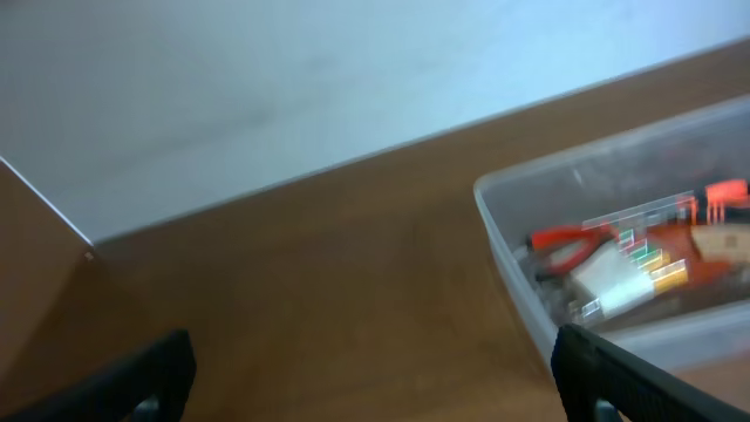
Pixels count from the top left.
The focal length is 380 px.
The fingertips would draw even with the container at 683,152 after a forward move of 291mm.
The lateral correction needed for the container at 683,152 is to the right.
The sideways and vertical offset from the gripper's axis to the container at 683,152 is 304mm to the right and 40mm down.
